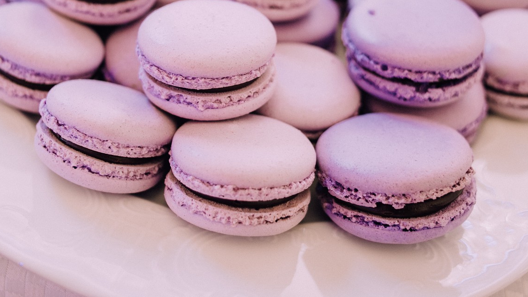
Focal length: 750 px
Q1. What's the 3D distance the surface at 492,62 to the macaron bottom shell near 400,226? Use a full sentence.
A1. As the crow flies, the surface at 492,62 to the macaron bottom shell near 400,226 is 0.082 m.

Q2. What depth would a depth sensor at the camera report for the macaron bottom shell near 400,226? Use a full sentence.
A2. Looking through the camera, the macaron bottom shell near 400,226 is about 0.210 m away.

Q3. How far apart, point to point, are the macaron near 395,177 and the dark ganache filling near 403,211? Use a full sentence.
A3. Going straight from the macaron near 395,177 to the dark ganache filling near 403,211 covers 0.010 m.

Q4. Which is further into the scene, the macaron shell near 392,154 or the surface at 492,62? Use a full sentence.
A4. Ranking the macaron shell near 392,154 and the surface at 492,62 by depth, the farther comes out as the surface at 492,62.

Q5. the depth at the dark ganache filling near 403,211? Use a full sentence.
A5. Along the camera's viewing axis, the dark ganache filling near 403,211 is 0.211 m out.

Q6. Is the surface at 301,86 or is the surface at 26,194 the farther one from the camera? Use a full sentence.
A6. Between the surface at 301,86 and the surface at 26,194, the greater distance from the camera belongs to the surface at 301,86.

